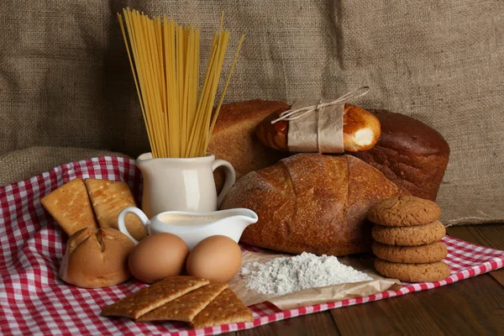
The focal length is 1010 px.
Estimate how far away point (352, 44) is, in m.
1.40
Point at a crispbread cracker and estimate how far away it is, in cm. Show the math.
Location: (154, 296)
Endpoints: (102, 315), (205, 279)
Size in pixels = √((205 − 102)² + (315 − 279)²) = 109 px
Physical size ≈ 10.6 cm
Depth = focal length × physical size ÷ size in pixels = 1010 × 10.6 ÷ 109 = 98.2 cm
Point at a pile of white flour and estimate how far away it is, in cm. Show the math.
Location: (298, 274)
Endpoints: (241, 275), (372, 279)
Size in pixels = √((372 − 241)² + (279 − 275)²) = 131 px
Physical size ≈ 13.6 cm
Depth = focal length × physical size ÷ size in pixels = 1010 × 13.6 ÷ 131 = 104.9 cm
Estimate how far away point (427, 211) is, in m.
1.05
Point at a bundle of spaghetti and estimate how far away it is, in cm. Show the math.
Location: (175, 81)
Endpoints: (158, 17), (193, 156)
Size in pixels = √((193 − 158)² + (156 − 17)²) = 143 px
Physical size ≈ 17.0 cm
Depth = focal length × physical size ÷ size in pixels = 1010 × 17.0 ÷ 143 = 120.1 cm
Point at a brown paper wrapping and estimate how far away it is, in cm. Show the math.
Location: (314, 291)
Endpoints: (230, 286), (400, 283)
Size in pixels = √((400 − 230)² + (286 − 283)²) = 170 px
Physical size ≈ 17.1 cm
Depth = focal length × physical size ÷ size in pixels = 1010 × 17.1 ÷ 170 = 101.6 cm
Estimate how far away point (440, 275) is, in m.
1.06
